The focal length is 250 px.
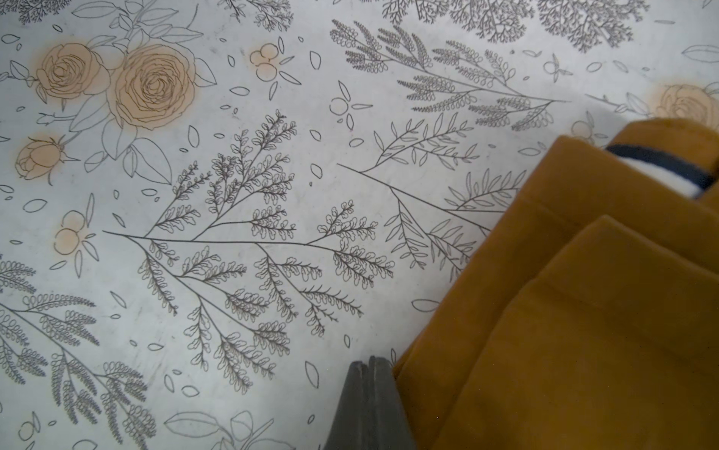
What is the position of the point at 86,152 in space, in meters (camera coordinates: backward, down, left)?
(-0.113, -0.030, 0.120)

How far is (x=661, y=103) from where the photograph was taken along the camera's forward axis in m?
0.11

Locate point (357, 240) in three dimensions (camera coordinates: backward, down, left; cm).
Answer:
(-10.5, 0.6, 0.1)

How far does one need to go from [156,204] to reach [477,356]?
0.459ft

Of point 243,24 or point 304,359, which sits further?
point 243,24

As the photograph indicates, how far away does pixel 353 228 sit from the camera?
10.6 centimetres

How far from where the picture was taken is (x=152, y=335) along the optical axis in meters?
0.10

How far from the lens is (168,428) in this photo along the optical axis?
0.10 m

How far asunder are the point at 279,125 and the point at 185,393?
10.7 cm

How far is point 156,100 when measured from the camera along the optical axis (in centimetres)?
11.6

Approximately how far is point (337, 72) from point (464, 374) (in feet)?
0.41

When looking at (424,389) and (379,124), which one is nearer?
(424,389)

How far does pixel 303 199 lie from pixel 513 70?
0.11m

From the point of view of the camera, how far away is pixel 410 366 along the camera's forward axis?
91 mm

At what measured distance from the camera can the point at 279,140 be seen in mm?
112

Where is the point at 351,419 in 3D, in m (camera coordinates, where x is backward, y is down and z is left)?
(-0.066, 0.047, 0.002)

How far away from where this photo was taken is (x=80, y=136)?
0.11 metres

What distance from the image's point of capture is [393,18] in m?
0.12

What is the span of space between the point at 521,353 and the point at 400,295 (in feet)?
0.15

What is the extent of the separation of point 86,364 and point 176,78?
0.12 metres
